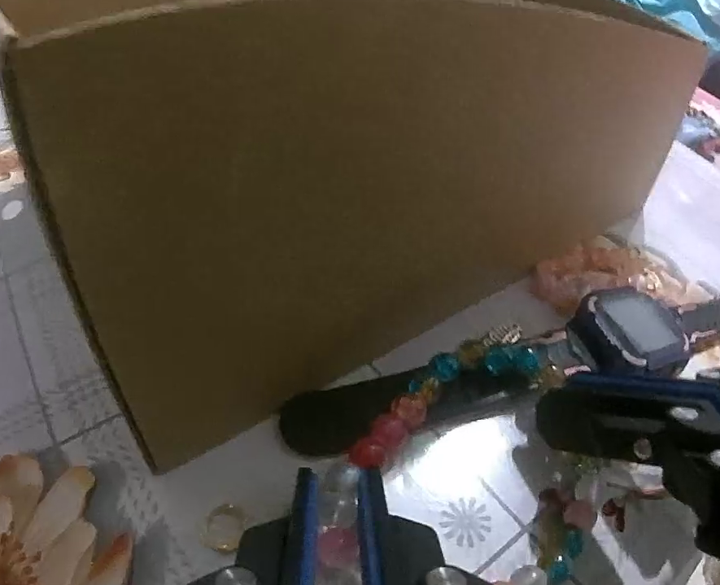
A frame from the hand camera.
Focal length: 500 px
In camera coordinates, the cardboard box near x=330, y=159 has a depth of 0.099 m.
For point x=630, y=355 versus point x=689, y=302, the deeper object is point x=689, y=302.
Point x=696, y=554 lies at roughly 0.118 m from the camera.
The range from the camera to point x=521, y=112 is 0.130 m.
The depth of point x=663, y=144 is 0.228 m.
